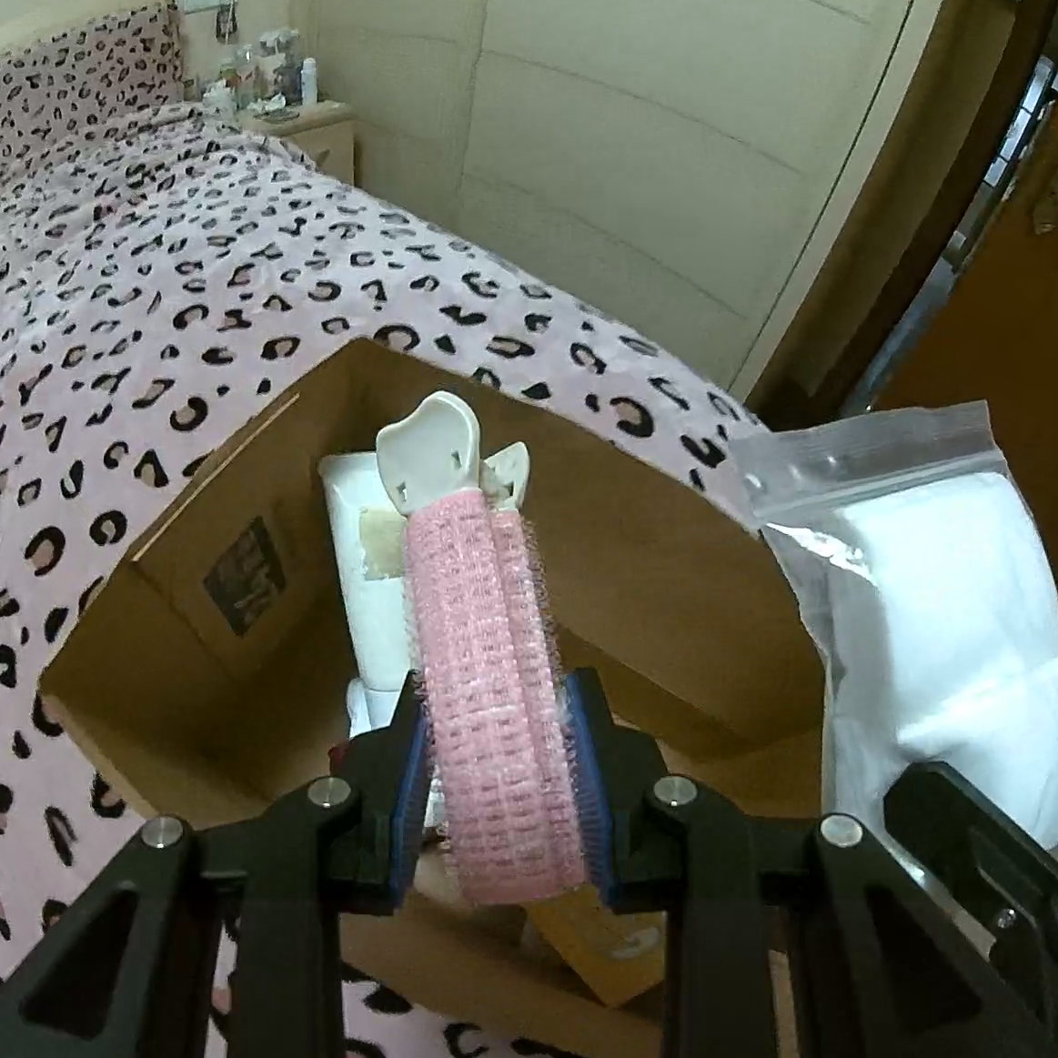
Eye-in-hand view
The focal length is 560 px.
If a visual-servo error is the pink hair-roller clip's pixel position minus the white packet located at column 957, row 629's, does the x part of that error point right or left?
Left.
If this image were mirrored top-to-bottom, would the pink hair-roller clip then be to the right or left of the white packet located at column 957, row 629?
Left.
